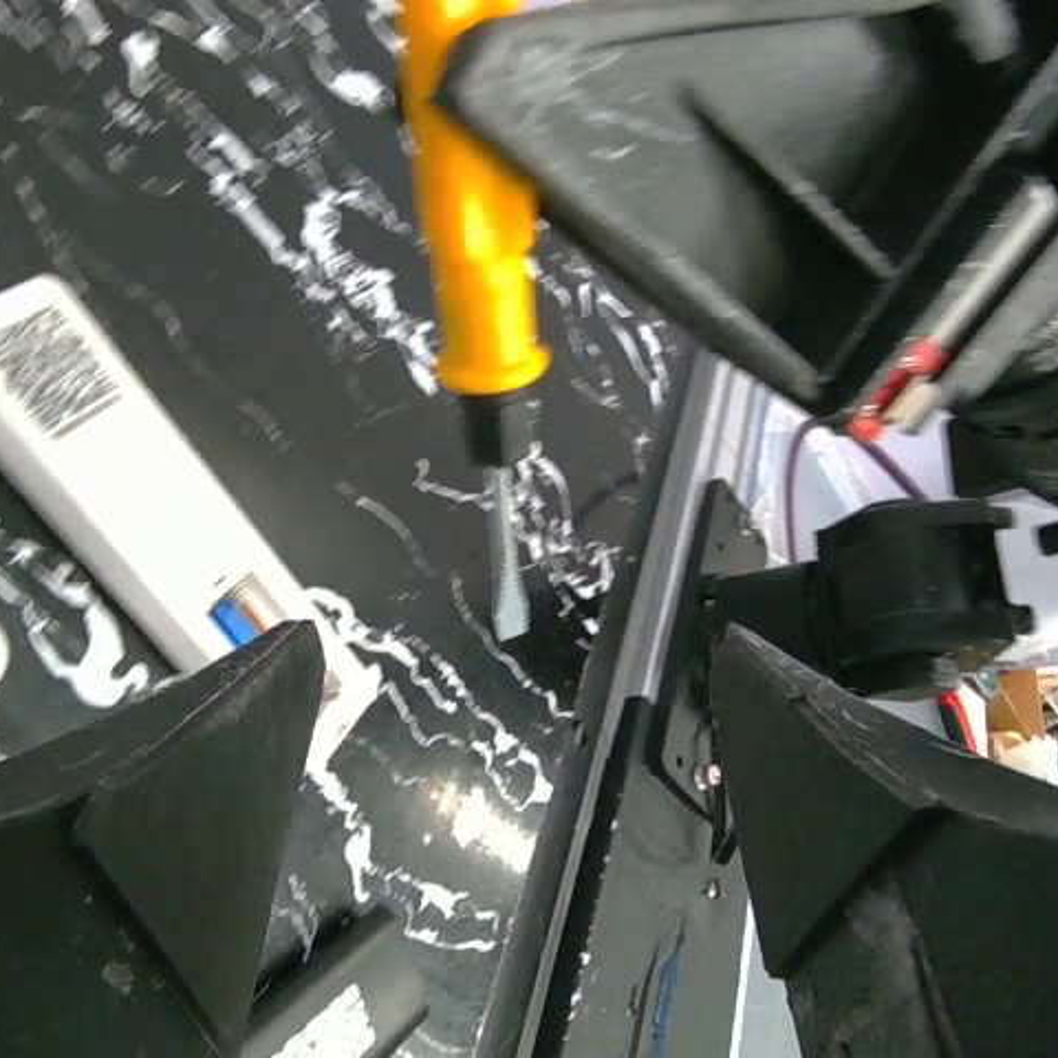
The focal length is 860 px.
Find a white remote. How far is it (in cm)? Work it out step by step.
Pixel: (20, 364)
Edges: (94, 572), (209, 470)
Size in pixels = sqrt((209 - 94)^2 + (572 - 470)^2) = 154 px
True size ≈ 4.0 cm
Distance from the camera = focal length * true size / size in pixels = 860 * 4.0 / 154 = 22.3 cm
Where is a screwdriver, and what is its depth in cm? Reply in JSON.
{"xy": [477, 208], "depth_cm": 12.5}
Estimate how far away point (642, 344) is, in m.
0.507
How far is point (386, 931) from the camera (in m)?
0.258
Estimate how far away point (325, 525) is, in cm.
29.4
